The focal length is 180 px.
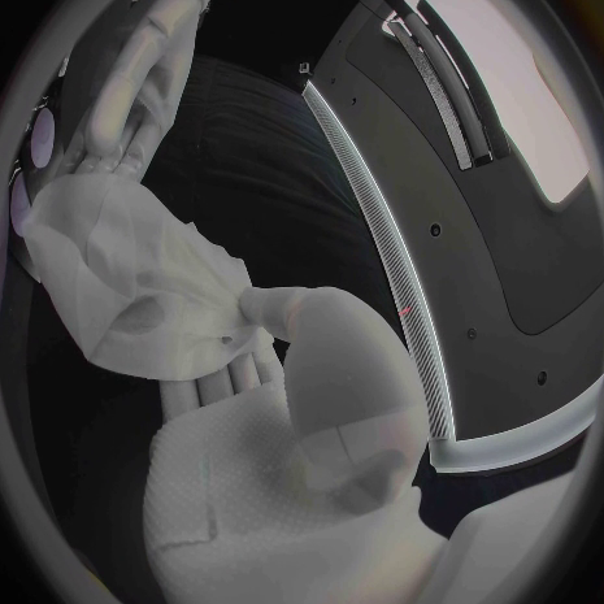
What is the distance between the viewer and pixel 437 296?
107.8cm

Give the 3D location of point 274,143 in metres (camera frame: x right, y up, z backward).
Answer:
(-0.183, 0.873, -1.022)

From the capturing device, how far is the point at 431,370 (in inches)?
42.95

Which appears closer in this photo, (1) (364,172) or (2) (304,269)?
(2) (304,269)

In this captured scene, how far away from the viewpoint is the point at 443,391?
1015mm

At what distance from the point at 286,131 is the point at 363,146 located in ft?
2.573

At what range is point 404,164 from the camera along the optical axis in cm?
117.7

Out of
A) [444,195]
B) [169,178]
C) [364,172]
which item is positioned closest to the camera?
[169,178]

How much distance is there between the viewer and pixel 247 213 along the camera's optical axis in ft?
2.341

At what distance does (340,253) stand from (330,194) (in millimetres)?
441

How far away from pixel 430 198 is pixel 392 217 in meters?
0.336

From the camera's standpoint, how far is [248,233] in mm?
689

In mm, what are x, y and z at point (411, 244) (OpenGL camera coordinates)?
(848, 354, -1198)

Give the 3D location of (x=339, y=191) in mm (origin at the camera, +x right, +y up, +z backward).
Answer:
(307, 712, -1304)

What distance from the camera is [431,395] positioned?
42.39 inches

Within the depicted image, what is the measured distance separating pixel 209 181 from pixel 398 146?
1528mm

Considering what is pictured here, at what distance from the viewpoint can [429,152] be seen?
3.319 ft

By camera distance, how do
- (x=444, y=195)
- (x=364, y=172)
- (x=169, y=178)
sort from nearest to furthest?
(x=169, y=178), (x=444, y=195), (x=364, y=172)

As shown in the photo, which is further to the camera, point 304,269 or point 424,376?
point 424,376

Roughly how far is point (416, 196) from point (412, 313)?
742 millimetres

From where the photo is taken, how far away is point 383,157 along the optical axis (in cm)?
130.3

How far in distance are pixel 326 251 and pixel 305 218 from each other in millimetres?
184
